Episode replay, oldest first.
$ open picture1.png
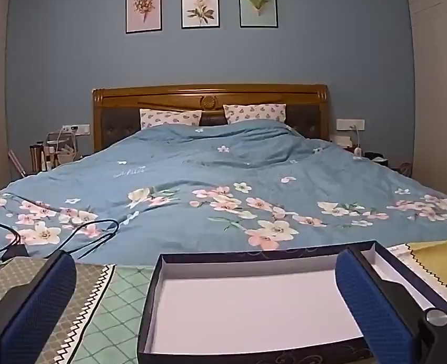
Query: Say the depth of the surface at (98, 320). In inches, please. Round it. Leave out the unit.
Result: 12
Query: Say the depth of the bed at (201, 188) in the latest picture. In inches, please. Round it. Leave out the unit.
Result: 38
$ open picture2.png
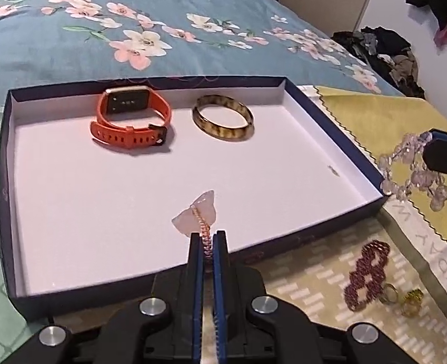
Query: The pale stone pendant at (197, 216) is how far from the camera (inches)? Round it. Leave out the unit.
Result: 6
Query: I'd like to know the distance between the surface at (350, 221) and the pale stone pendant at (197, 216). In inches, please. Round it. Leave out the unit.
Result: 6
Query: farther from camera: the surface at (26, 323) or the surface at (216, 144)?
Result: surface at (216, 144)
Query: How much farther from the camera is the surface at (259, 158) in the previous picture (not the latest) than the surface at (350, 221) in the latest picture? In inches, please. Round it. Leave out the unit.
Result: 59
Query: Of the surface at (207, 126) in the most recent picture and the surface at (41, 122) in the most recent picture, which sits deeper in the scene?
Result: surface at (207, 126) in the most recent picture
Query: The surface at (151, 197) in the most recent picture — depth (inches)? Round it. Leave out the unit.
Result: 9
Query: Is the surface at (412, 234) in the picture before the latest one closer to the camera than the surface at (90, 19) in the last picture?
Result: no
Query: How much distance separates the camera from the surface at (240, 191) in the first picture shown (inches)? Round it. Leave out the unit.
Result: 39
